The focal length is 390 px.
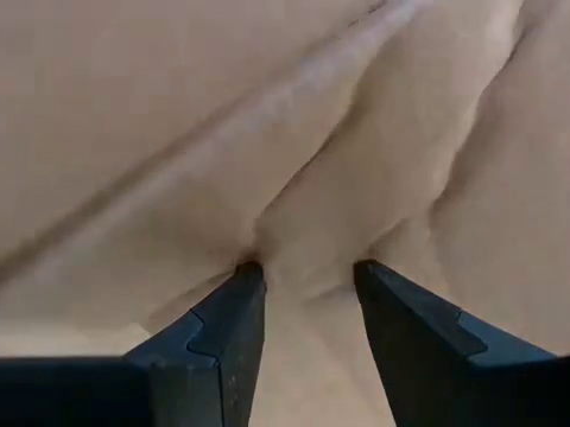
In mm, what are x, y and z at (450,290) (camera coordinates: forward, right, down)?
(125, 54, 25)

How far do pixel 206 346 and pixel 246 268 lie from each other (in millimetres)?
39

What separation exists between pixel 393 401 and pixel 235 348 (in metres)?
0.043

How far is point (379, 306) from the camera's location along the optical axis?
0.091 metres

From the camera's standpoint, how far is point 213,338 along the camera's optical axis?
0.063m

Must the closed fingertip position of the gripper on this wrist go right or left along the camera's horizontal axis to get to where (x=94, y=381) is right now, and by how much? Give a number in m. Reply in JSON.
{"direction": "left", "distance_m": 0.027}

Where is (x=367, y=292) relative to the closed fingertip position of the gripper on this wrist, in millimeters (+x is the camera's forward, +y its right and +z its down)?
(-10, 12, 2)

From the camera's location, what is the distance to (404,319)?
0.255 feet

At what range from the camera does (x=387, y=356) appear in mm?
87

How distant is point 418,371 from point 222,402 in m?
0.038

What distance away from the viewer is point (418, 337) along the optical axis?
7.3 cm

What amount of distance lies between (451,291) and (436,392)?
0.065m

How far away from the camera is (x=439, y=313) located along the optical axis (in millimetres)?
73

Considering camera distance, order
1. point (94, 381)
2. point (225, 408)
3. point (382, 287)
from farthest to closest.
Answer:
point (382, 287)
point (225, 408)
point (94, 381)

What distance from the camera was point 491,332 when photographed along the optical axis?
2.58 inches

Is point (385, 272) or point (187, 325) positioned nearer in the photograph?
point (187, 325)

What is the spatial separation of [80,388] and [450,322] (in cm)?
6.0

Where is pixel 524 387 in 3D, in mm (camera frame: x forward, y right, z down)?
(46, 29, 21)

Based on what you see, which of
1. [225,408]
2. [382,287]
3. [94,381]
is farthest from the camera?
[382,287]

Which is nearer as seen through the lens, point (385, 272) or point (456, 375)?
point (456, 375)

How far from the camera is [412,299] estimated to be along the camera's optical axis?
0.079m

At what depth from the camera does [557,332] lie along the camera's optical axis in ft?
0.433

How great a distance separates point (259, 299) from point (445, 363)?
42mm

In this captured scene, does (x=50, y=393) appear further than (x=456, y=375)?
No

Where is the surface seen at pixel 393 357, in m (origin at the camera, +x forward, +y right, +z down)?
(0.084, 0.024, 0.032)

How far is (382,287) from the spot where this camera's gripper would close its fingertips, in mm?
25
